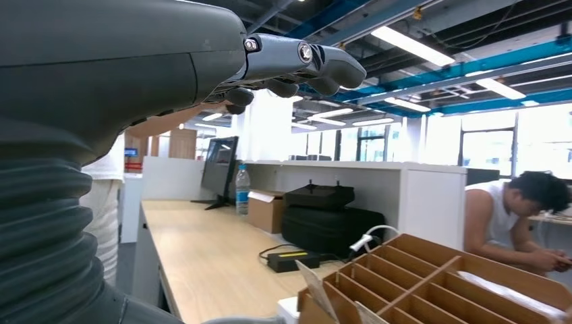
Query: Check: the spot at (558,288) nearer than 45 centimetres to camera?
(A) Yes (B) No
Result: (A) Yes
